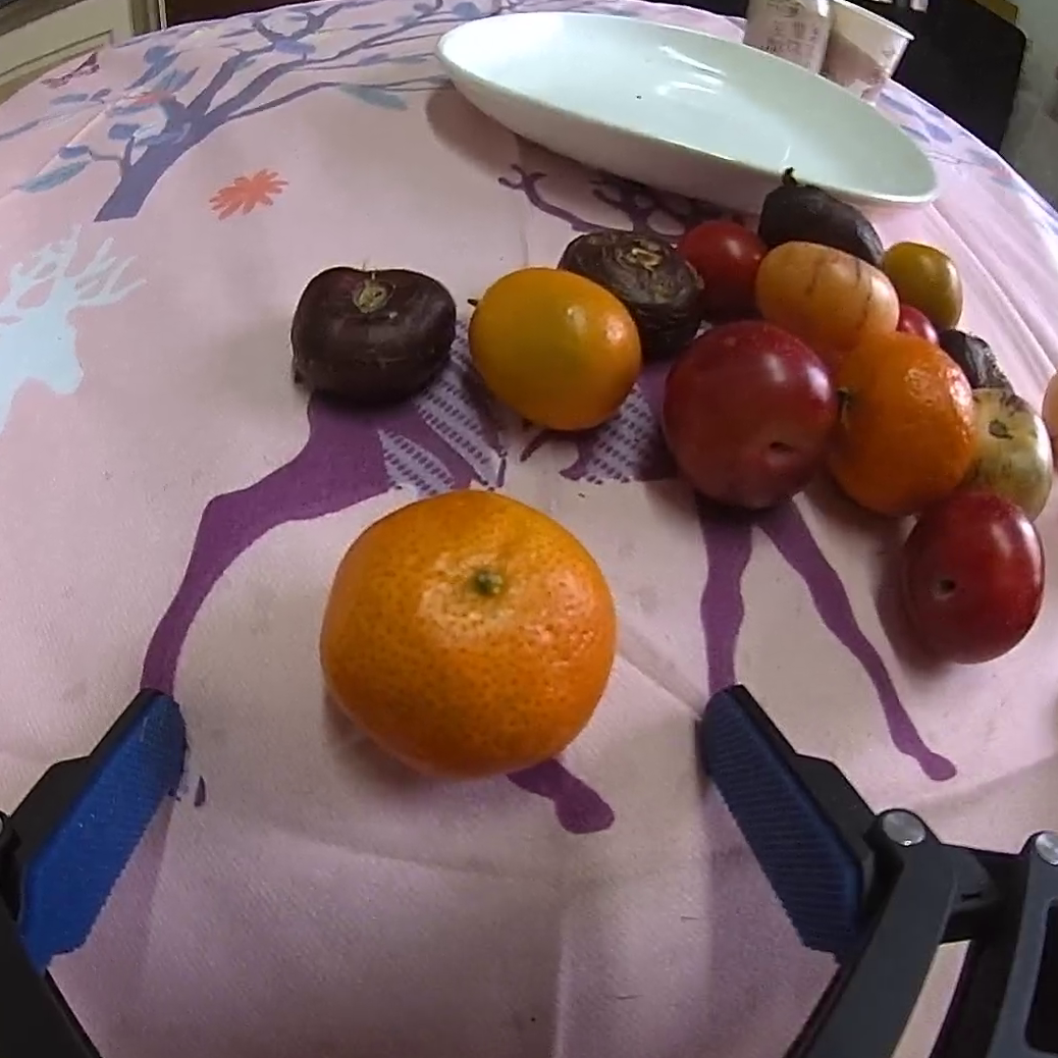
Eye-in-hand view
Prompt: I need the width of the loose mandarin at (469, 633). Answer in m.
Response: Roughly 0.045 metres

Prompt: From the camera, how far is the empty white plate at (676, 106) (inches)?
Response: Roughly 10.5 inches

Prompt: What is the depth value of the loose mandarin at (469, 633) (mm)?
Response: Roughly 83 millimetres

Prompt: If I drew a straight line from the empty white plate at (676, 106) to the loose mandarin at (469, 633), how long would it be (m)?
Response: Roughly 0.325 metres

